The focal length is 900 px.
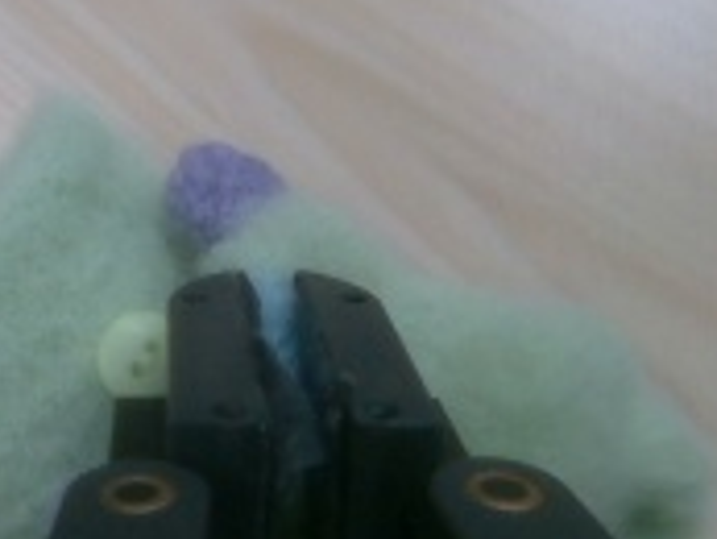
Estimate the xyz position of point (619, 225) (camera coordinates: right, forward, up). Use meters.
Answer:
(0.044, 0.167, 0.007)

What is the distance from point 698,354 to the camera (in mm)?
158

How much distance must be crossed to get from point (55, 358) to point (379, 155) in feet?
0.273

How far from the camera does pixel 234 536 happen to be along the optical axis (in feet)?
0.241

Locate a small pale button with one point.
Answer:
(126, 350)

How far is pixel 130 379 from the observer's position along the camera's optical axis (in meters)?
0.100

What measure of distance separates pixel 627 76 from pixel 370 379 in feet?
0.395

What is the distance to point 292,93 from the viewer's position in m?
0.170

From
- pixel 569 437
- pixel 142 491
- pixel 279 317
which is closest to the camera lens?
pixel 142 491

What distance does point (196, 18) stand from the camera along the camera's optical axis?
6.91 inches

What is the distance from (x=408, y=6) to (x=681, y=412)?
0.296ft

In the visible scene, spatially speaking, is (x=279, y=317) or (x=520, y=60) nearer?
(x=279, y=317)

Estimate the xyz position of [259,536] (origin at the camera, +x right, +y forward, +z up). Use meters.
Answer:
(-0.008, 0.074, -0.022)

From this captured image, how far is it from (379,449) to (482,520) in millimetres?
11

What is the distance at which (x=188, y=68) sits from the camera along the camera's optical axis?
170mm

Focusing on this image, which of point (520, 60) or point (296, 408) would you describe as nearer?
point (296, 408)

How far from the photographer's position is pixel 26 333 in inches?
3.90

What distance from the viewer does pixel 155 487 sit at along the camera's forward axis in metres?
0.068
